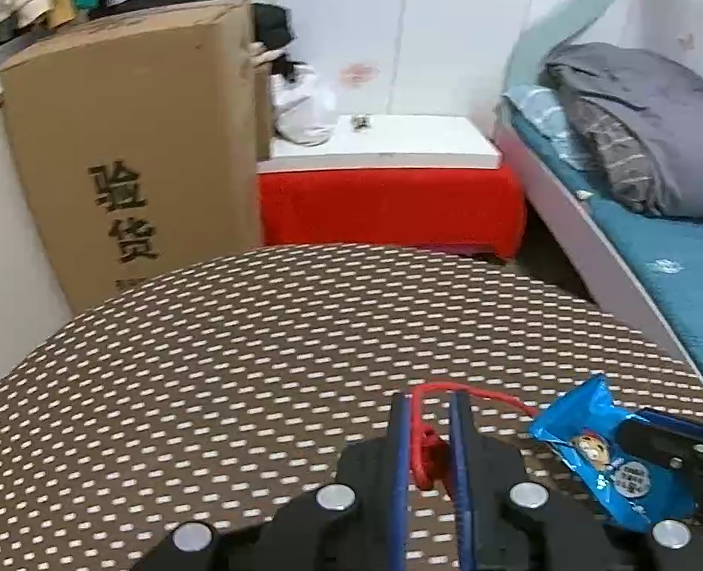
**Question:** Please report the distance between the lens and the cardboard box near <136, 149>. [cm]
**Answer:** 73

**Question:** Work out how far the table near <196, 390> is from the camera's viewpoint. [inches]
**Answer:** 11

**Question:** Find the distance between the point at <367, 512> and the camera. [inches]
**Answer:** 3

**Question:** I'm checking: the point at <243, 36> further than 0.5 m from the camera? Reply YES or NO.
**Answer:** YES

